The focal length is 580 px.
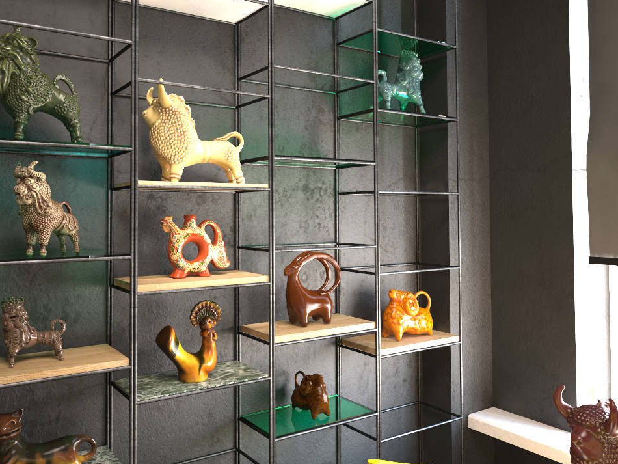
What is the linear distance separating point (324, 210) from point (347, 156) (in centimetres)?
28

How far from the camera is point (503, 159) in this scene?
9.21 ft

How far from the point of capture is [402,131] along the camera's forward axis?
279cm

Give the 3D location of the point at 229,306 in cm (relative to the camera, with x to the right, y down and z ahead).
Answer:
(-31, 29, 228)

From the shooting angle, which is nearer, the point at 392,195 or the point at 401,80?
the point at 401,80

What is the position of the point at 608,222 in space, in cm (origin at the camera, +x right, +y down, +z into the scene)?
(124, -4, 240)

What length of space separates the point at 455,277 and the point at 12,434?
1.92 m

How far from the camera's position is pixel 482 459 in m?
2.87

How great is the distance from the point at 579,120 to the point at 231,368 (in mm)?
1829

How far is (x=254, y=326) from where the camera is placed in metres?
2.28

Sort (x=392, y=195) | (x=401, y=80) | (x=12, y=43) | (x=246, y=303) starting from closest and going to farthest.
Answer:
(x=12, y=43) < (x=246, y=303) < (x=401, y=80) < (x=392, y=195)

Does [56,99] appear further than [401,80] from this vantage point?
No

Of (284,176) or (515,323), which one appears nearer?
(284,176)

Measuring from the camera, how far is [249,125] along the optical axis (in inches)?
91.0

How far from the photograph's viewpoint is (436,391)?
2820mm

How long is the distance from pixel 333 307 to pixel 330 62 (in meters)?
1.09

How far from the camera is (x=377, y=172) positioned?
92.4 inches

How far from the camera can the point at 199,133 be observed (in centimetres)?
219

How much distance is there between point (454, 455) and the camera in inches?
109

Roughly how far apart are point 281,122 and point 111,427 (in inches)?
52.0

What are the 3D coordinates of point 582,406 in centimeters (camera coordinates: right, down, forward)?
(86, 55, 186)

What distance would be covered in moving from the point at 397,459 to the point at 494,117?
1.72 meters

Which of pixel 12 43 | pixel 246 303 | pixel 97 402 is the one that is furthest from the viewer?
pixel 246 303
